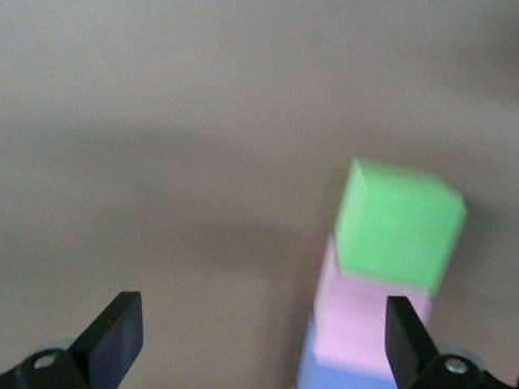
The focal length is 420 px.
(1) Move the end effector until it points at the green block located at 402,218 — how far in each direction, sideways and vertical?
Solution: right: 2.9 inches, up: 0.8 inches
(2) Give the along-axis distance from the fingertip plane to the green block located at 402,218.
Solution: 3.1 inches
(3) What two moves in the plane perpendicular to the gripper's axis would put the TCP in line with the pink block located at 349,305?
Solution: right: 1.8 inches, down: 1.4 inches
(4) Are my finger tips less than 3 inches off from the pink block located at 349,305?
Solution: no
